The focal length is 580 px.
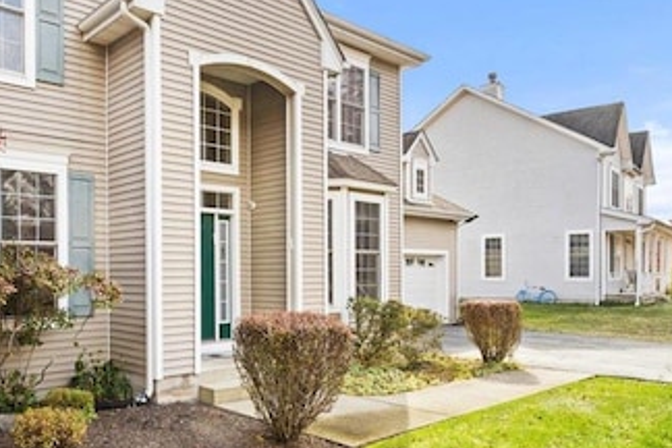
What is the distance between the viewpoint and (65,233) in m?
7.01

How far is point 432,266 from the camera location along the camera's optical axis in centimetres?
1676

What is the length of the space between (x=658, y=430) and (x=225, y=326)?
5.70 metres

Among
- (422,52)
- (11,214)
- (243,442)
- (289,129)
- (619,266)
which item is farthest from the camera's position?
(619,266)

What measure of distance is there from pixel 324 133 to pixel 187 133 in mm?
2559

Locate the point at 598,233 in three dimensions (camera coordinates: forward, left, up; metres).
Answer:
(24.32, -9.37, -0.50)

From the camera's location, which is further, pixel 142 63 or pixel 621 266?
pixel 621 266

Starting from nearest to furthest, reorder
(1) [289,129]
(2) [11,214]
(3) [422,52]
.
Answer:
1. (2) [11,214]
2. (1) [289,129]
3. (3) [422,52]

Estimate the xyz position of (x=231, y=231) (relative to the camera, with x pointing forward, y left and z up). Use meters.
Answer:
(9.39, 1.76, -0.12)

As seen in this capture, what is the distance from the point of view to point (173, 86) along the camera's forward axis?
730 centimetres

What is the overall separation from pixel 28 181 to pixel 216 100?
3.60m

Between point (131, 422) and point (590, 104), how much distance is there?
27.3 meters

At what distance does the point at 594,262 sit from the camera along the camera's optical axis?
80.1 feet

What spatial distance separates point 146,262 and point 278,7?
4.35 meters

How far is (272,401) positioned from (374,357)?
4.62 metres

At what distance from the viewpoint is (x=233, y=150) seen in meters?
9.54

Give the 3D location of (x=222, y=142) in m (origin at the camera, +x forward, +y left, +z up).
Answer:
(9.54, 1.92, 1.34)

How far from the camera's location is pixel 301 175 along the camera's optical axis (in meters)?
8.88

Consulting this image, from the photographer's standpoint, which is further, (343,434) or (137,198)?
(137,198)

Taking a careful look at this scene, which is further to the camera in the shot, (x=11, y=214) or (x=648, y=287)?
(x=648, y=287)

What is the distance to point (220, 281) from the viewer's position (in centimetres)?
921

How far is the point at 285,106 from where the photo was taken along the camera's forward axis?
366 inches

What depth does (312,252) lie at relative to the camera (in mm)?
8865
